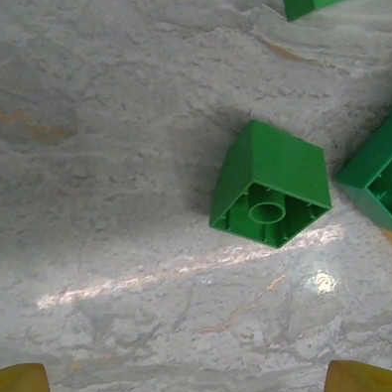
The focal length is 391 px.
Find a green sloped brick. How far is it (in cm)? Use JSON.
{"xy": [269, 182], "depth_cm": 12.4}
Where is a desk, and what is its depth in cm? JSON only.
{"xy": [56, 197], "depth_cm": 14.3}
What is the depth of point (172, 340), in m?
0.170
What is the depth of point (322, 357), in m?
0.189
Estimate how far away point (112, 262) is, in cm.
15.5
